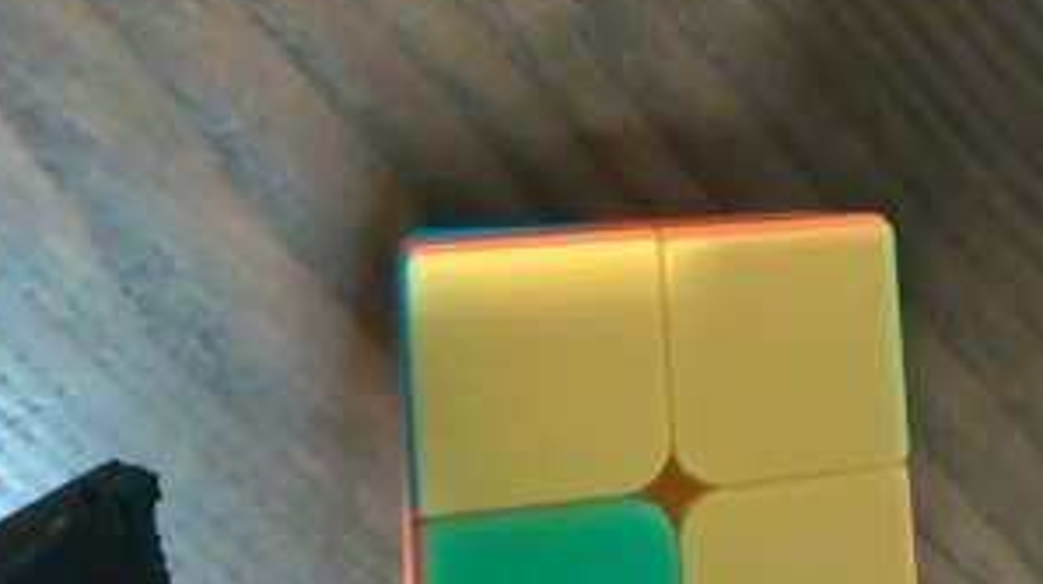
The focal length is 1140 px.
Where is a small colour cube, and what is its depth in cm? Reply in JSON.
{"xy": [659, 442], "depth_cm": 10.8}
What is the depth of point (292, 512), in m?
0.148
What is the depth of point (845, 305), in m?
0.113
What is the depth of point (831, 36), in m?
0.168
